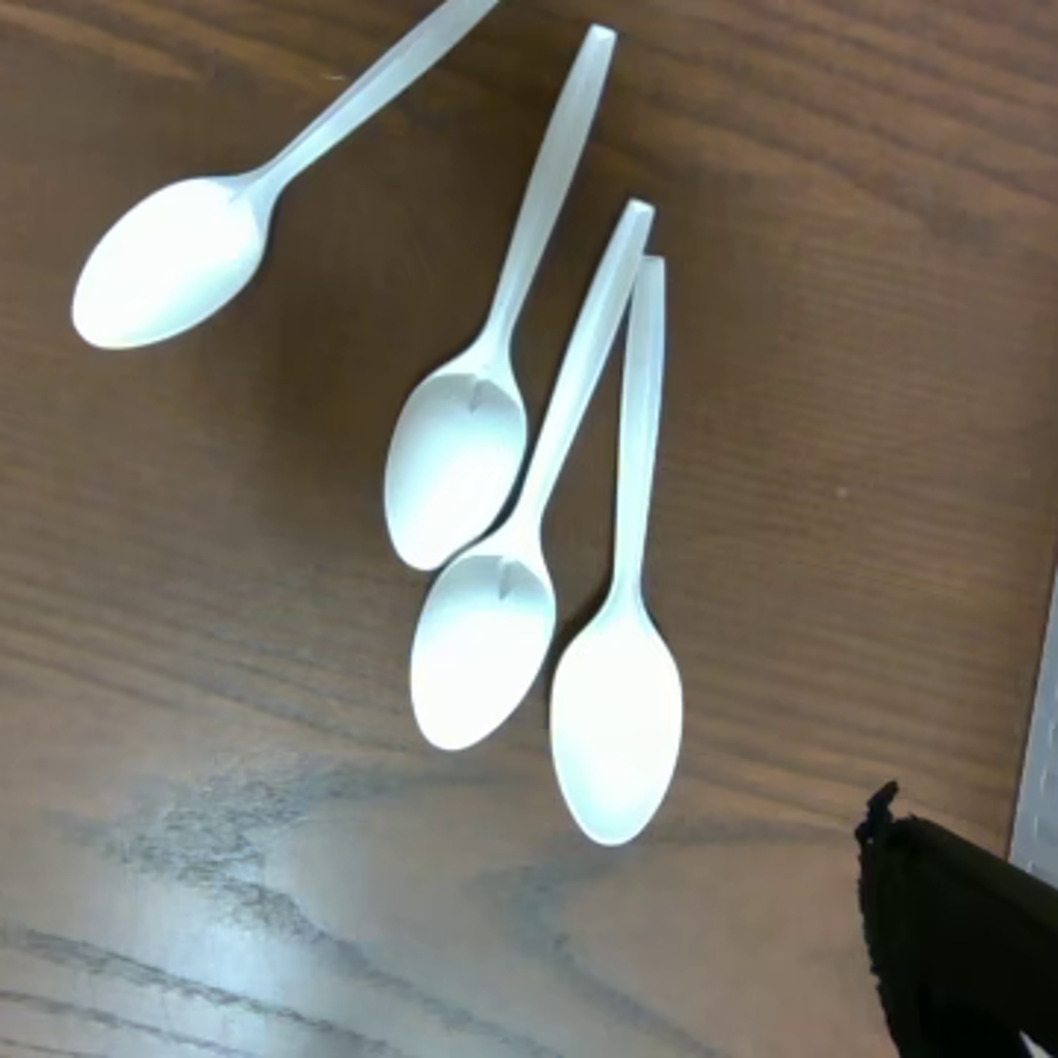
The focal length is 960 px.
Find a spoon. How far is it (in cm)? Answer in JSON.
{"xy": [483, 633], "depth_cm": 27.3}
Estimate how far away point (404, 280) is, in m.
0.28
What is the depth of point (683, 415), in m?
0.28
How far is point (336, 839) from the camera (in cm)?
27.4
